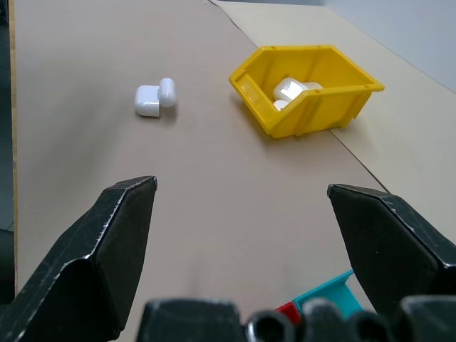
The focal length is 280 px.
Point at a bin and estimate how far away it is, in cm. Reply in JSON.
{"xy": [330, 107], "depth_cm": 34.2}
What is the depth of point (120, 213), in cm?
6.7
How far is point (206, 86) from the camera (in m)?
0.40
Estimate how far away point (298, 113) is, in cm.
32.2
